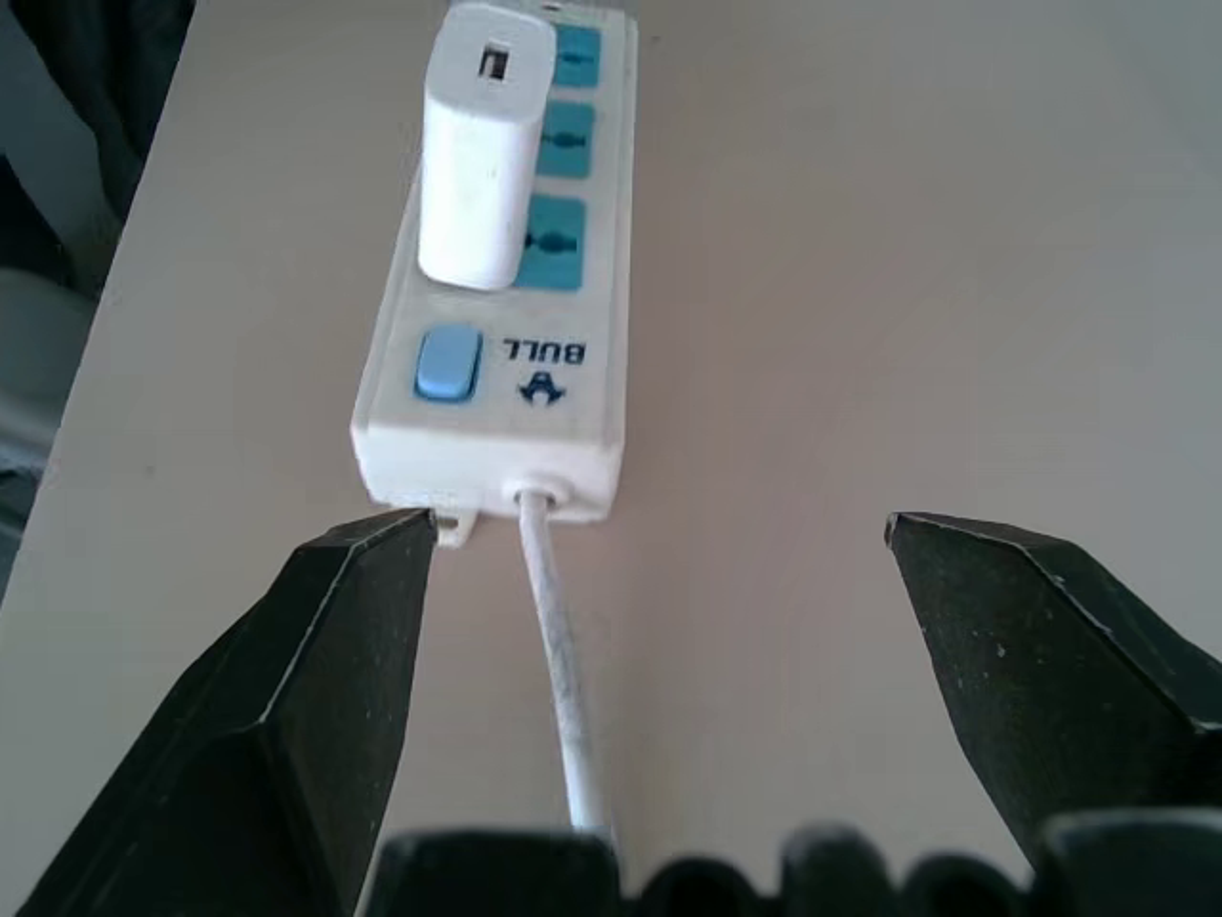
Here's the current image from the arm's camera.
The breadth of the blue switch is about 1.3 centimetres.
Along the camera's viewing axis, the white charger is 14.6 centimetres out.
In camera coordinates, the blue switch has a depth of 16.2 centimetres.
